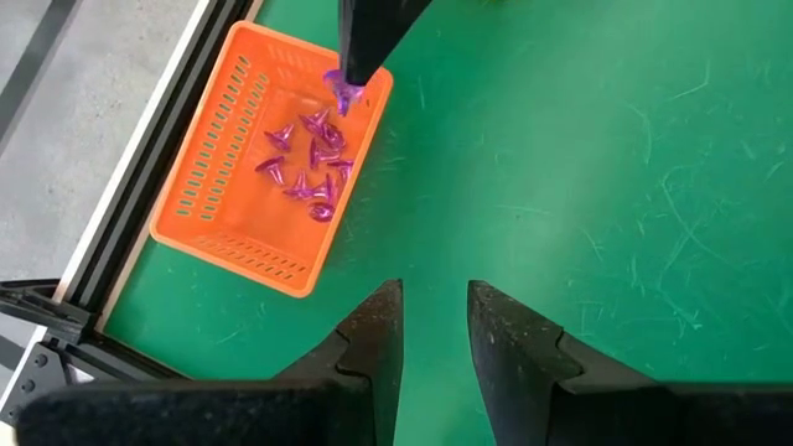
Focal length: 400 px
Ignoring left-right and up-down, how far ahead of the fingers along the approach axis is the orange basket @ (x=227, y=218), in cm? 19.2 centimetres
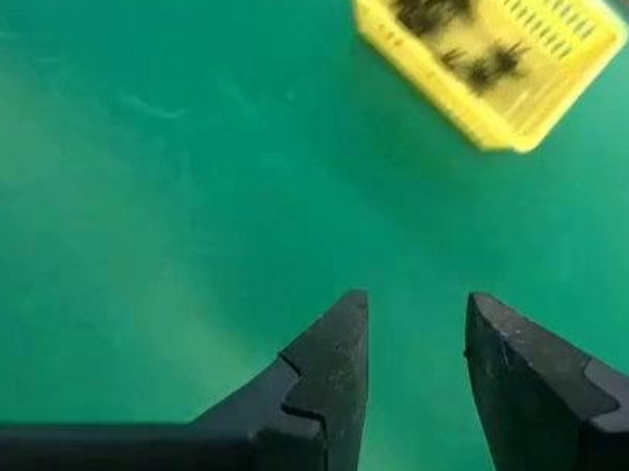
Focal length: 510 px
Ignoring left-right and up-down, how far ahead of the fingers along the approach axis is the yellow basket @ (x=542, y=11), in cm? 28.9 centimetres
